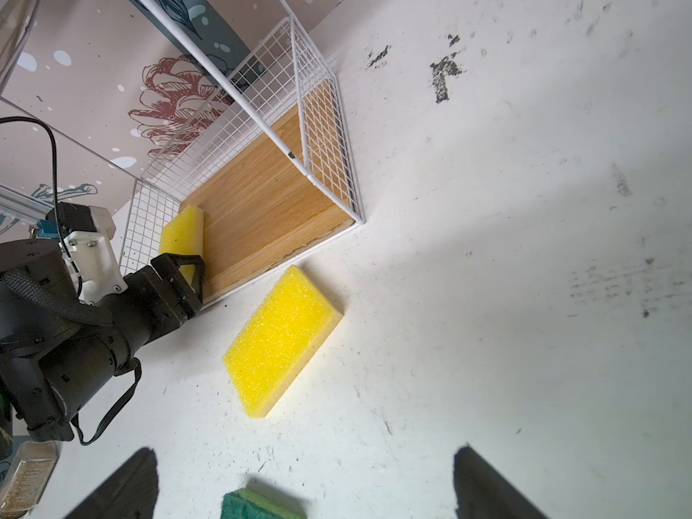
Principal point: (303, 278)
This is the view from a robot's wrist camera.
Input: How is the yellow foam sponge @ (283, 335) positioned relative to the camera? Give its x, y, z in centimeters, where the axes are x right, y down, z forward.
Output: [-1.9, 4.4, 27.6]
